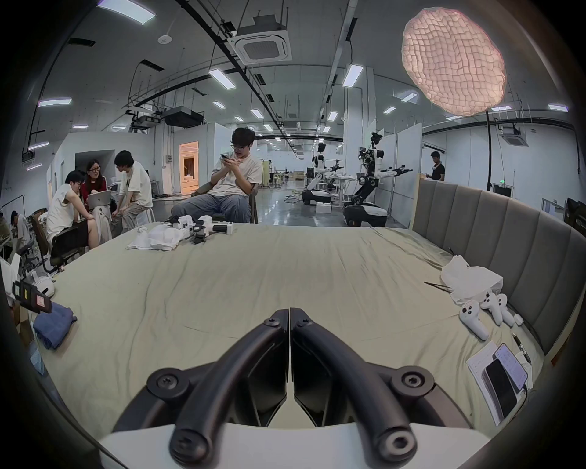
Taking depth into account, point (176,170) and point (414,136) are 8.10 m apart.
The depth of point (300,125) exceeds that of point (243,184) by 5.25 m.
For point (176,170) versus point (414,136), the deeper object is point (176,170).
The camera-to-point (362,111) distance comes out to 4.63 m.
